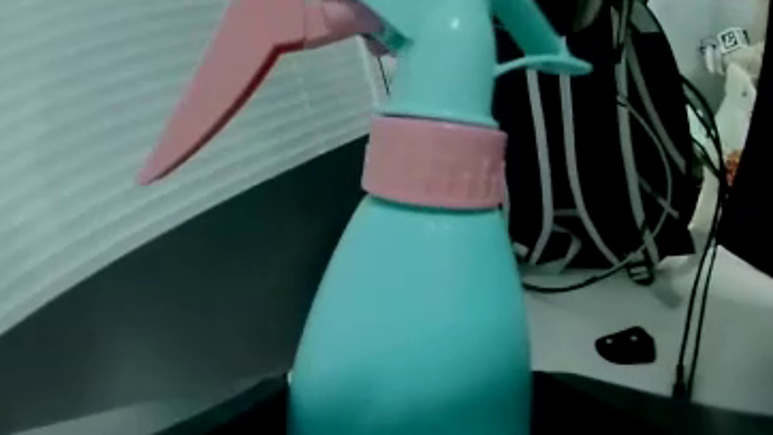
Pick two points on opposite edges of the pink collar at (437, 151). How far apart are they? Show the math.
Physical size ≈ 1.6 cm
Edge pixels: (430, 208), (442, 121)
Size in pixels = √((442 - 430)² + (208 - 121)²) = 88 px
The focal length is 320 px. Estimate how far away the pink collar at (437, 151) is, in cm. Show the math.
Distance = focal length · physical size / size in pixels = 320 · 1.6 / 88 = 5.8 cm
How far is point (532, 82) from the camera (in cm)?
33.3
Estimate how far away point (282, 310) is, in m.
0.396
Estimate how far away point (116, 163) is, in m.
0.274
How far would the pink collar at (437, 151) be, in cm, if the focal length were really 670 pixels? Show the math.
Distance = focal length · physical size / size in pixels = 670 · 1.6 / 88 = 12.2 cm
